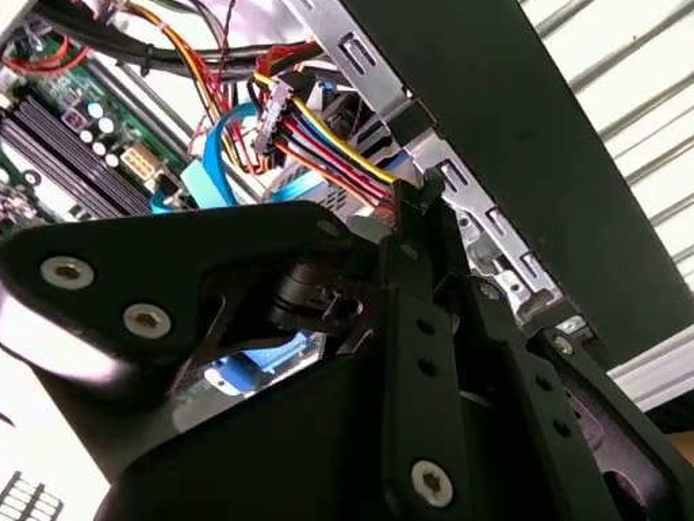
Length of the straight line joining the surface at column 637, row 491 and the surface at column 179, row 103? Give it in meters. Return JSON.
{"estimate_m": 0.306}

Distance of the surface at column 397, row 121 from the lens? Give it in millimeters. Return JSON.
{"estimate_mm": 160}

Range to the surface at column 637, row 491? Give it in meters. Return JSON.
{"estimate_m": 0.094}

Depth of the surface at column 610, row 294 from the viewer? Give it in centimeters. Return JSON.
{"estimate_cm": 18.4}

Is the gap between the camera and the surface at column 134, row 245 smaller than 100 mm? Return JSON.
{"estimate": true}

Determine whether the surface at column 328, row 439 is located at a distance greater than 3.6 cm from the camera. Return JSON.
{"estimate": true}

